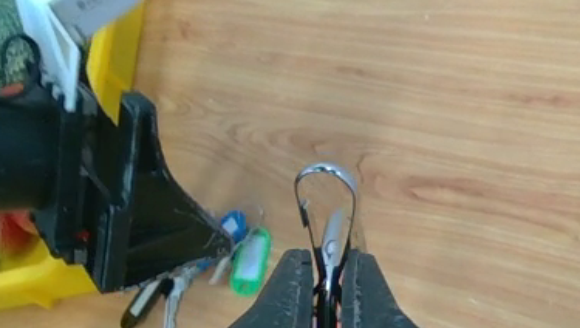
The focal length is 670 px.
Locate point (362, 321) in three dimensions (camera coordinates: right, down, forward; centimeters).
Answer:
(1.1, 2.4, 9.9)

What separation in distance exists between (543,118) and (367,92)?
0.128 meters

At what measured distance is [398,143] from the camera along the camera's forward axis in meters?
0.450

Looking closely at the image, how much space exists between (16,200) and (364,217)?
21.0 centimetres

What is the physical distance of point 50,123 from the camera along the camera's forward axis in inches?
12.62

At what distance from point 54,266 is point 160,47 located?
0.248 metres

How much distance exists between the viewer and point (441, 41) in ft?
1.584

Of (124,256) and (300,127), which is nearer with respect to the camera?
(124,256)

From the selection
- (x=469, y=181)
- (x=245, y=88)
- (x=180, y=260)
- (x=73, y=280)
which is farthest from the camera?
(x=245, y=88)

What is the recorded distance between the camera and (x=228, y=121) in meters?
0.523

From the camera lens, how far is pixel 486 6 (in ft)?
1.584

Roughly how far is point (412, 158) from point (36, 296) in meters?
0.276

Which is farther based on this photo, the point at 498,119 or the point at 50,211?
the point at 498,119

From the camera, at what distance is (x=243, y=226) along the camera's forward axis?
1.506 feet

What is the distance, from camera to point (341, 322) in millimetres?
101

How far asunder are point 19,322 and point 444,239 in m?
0.319

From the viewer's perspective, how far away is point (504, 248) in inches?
15.02

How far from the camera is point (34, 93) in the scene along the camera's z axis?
1.074ft

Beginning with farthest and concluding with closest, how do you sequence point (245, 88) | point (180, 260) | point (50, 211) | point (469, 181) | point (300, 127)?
point (245, 88), point (300, 127), point (469, 181), point (180, 260), point (50, 211)

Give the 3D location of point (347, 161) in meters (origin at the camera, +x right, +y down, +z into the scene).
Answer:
(0.040, -0.001, 0.460)

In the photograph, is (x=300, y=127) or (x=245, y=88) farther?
(x=245, y=88)

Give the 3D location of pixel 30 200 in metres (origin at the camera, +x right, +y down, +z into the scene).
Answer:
(-0.124, 0.018, 0.325)

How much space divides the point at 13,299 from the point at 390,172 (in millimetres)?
283
